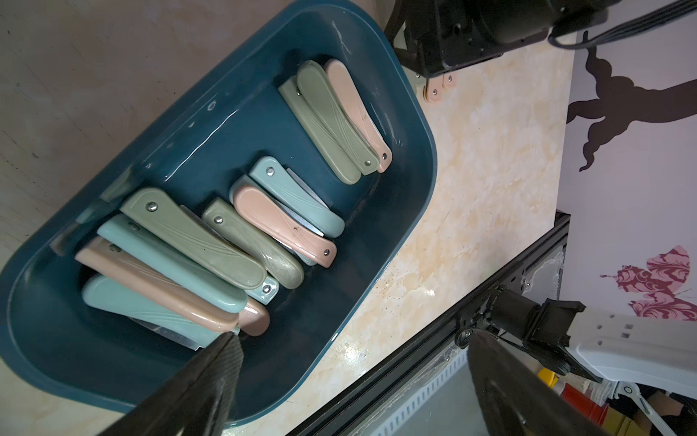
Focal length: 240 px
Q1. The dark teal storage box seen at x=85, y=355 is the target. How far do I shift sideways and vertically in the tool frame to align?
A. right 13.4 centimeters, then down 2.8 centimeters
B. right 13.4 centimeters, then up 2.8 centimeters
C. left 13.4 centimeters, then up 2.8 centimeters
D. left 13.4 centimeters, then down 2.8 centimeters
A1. D. left 13.4 centimeters, then down 2.8 centimeters

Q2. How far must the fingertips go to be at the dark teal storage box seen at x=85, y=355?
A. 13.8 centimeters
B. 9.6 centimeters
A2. A. 13.8 centimeters

